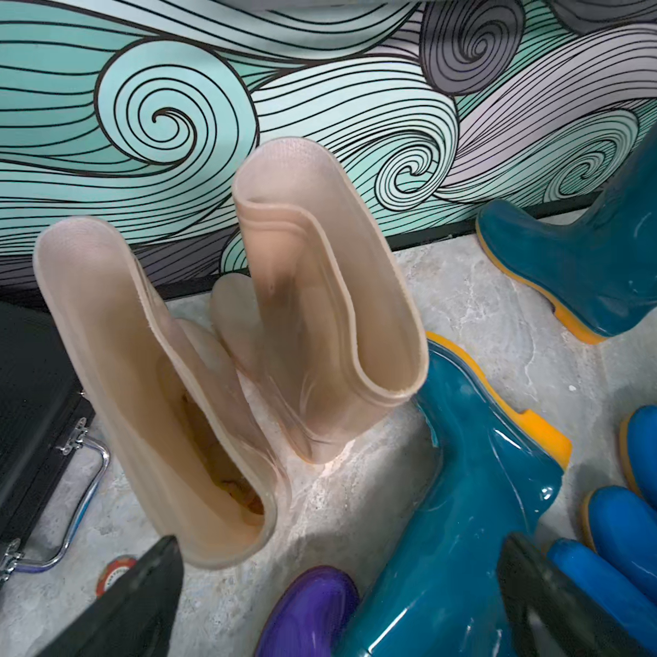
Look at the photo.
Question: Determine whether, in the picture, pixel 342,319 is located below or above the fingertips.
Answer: In the picture, pixel 342,319 is above the fingertips.

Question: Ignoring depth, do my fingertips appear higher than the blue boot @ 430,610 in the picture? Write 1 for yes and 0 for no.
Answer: 1.

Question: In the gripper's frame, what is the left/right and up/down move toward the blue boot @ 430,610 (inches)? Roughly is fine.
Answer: You'd move 3 inches to the right and 9 inches down.

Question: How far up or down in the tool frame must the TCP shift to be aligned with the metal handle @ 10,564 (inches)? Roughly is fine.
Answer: It's 9 inches down.

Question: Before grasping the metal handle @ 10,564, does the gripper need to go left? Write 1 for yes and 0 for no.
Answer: 1

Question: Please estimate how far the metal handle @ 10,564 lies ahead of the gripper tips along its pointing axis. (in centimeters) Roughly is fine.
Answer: About 14 centimeters along the axis.

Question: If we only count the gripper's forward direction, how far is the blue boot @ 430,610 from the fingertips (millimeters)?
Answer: About 107 millimeters along the axis.

